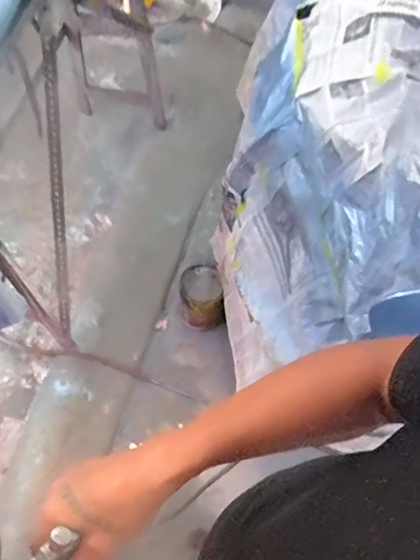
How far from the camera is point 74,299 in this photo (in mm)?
1704

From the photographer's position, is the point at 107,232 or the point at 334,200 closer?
the point at 334,200

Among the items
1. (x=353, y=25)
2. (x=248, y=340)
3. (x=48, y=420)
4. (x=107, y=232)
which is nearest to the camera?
(x=353, y=25)

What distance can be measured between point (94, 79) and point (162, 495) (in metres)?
2.19

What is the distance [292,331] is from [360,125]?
0.42 metres

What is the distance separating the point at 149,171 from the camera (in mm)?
1947

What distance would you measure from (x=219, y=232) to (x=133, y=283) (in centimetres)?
58.0

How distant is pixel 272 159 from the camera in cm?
108.4

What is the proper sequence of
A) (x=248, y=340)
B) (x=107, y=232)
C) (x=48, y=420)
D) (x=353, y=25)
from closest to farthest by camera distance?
(x=353, y=25)
(x=248, y=340)
(x=48, y=420)
(x=107, y=232)

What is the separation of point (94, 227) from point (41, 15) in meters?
0.78

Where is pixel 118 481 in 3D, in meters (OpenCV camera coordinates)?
(-0.072, 0.159, 0.312)

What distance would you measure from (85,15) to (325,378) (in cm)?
166.2

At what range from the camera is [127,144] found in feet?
6.37

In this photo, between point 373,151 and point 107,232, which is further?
point 107,232

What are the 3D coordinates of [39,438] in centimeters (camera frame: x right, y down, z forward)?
(-64.0, 59.9, 149.6)

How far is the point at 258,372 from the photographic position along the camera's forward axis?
121.4 centimetres

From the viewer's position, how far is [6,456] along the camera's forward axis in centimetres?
138.0

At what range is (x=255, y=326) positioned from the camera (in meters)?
1.23

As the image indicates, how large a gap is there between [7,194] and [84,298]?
0.55 meters

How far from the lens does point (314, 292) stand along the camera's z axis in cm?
101.4

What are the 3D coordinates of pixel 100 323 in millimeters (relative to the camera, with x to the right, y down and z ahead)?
(-450, 202, 1741)

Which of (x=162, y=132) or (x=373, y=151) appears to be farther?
(x=162, y=132)

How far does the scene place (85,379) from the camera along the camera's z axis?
62.94 inches
